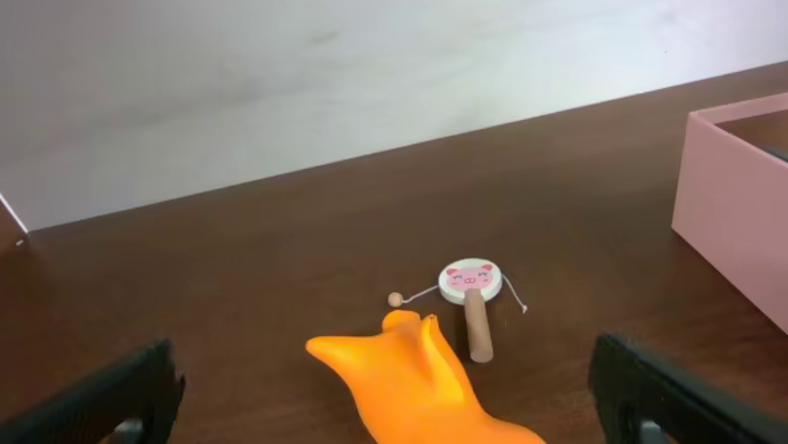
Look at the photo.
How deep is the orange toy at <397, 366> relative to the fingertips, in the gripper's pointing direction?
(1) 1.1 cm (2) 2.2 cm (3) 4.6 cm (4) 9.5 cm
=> 4
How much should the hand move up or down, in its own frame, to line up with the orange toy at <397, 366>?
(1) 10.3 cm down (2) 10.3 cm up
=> 1
